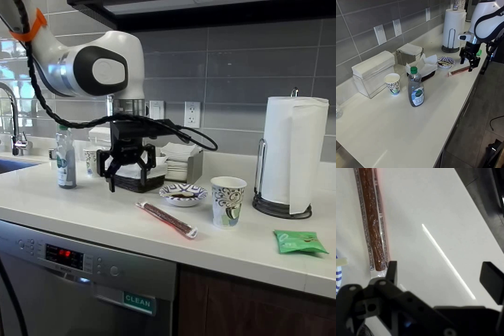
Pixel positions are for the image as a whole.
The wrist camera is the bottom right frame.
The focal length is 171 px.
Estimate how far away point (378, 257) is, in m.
0.244
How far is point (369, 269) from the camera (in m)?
0.264
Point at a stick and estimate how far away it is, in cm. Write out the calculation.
Pixel: (372, 219)
Edges: (363, 223), (384, 219)
Apparent size = √((384 - 363)² + (223 - 219)²) = 21 px
Actual size ≈ 2.8 cm
Distance from the camera = focal length · actual size / apparent size = 171 · 2.8 / 21 = 22.8 cm
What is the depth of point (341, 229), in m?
0.240
